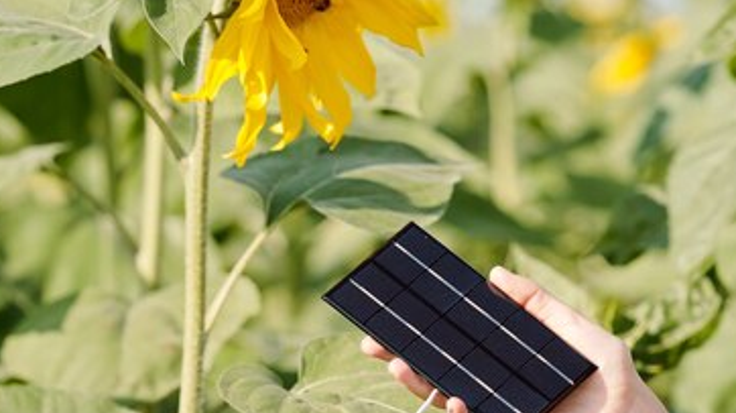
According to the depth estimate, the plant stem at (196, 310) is 1.64 m from the camera.
